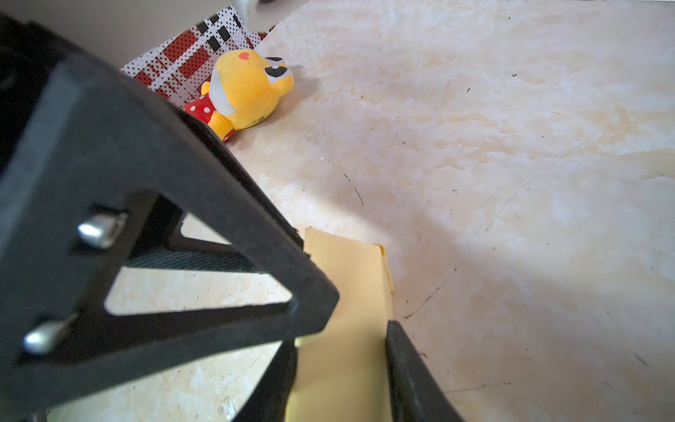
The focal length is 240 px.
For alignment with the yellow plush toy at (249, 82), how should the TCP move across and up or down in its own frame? 11.3 centimetres to the left, 8.3 centimetres up
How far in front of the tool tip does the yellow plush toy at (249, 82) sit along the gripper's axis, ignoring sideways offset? 27.4 centimetres
